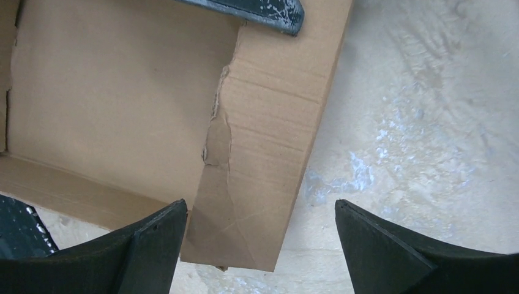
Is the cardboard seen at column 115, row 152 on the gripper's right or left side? Left
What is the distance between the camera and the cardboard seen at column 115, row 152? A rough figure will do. 24 cm
